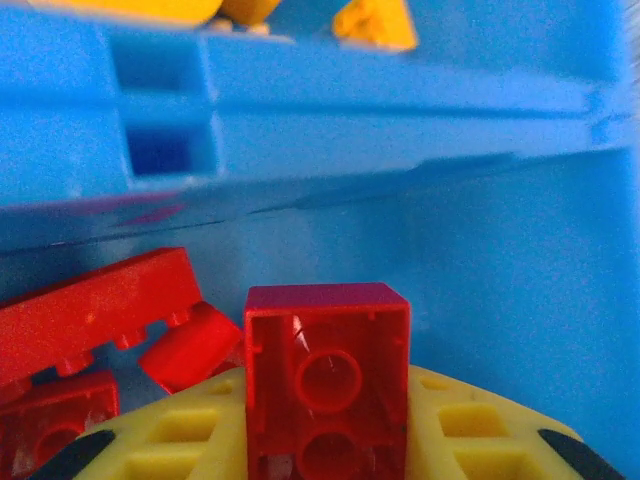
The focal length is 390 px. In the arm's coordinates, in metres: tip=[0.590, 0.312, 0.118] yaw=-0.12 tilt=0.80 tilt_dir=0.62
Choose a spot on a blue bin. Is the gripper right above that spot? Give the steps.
Blue bin: pixel (254, 155)
Spot straight below the gripper: (223, 348)
Error right in the image ≈ -0.032 m, ignoring height (the point only appears right of the landing spot because of the viewpoint)
Error up in the image ≈ 0.046 m
Image right, in the arm's axes = (cos(yaw), sin(yaw)) = (cos(-0.12), sin(-0.12)) = (0.993, -0.120)
Image up, in the arm's axes = (-sin(yaw), cos(yaw)) = (0.120, 0.993)
Move = error right × image right + error up × image up = -0.032 × (0.993, -0.120) + 0.046 × (0.120, 0.993) = (-0.026, 0.050) m
New position = tip + move = (0.590, 0.312) + (-0.026, 0.050) = (0.564, 0.362) m
Distance to move = √((-0.026)² + 0.050²) = 0.056 m
Lined up (within 0.02 m)? 0.056 ≥ 0.02, so no
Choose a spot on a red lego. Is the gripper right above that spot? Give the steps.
Red lego: pixel (327, 345)
Spot straight below the gripper: (223, 348)
Error right in the image ≈ -0.013 m, ignoring height (the point only appears right of the landing spot because of the viewpoint)
Error up in the image ≈ 0.015 m
Image right, in the arm's axes = (cos(yaw), sin(yaw)) = (cos(-0.12), sin(-0.12)) = (0.993, -0.120)
Image up, in the arm's axes = (-sin(yaw), cos(yaw)) = (0.120, 0.993)
Move = error right × image right + error up × image up = -0.013 × (0.993, -0.120) + 0.015 × (0.120, 0.993) = (-0.011, 0.016) m
New position = tip + move = (0.590, 0.312) + (-0.011, 0.016) = (0.579, 0.328) m
Distance to move = √((-0.011)² + 0.016²) = 0.019 m
Lined up (within 0.02 m)? 0.019 < 0.02, so yes
